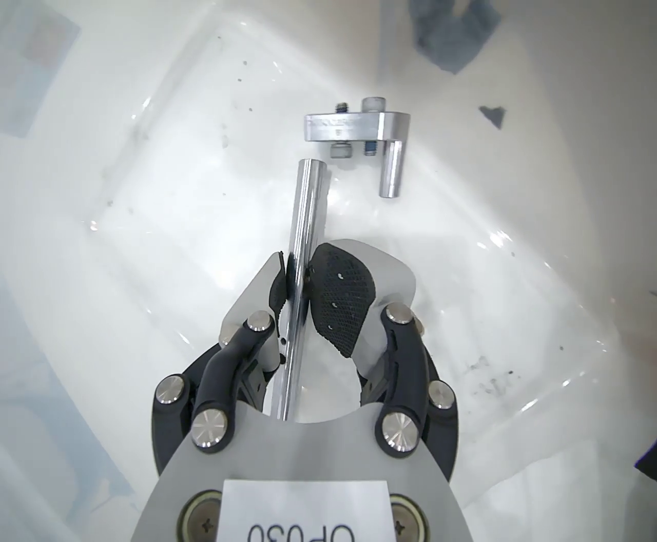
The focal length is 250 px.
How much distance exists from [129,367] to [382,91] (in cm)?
23.9

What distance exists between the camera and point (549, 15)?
0.09 meters

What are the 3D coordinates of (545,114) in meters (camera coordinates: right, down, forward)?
(0.103, -0.066, 0.101)

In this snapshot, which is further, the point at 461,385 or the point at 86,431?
the point at 86,431

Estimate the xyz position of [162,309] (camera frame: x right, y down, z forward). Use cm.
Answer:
(-10.2, 3.1, 16.1)

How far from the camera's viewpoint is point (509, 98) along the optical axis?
0.339 ft

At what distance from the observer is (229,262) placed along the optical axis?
0.14 meters

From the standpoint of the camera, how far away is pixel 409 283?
3.88 inches

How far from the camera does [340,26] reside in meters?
0.11

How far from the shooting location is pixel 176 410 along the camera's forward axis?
65 millimetres

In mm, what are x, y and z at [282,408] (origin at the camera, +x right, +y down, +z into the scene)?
(-20, 82, 136)

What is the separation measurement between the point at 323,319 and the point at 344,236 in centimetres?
4.4

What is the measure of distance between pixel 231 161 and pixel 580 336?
0.658 feet

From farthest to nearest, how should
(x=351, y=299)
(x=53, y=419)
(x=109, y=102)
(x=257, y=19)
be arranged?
(x=53, y=419) > (x=109, y=102) > (x=257, y=19) > (x=351, y=299)

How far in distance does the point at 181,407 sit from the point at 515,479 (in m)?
0.18

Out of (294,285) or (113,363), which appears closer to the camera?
(294,285)

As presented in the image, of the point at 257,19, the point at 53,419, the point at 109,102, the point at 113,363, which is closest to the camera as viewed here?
the point at 257,19

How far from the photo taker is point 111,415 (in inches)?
7.36

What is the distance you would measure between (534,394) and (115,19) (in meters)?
0.33

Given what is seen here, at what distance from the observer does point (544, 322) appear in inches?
4.41

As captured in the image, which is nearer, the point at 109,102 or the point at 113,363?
the point at 109,102

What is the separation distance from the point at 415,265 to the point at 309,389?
9.4cm

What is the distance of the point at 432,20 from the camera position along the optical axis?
4.14 inches
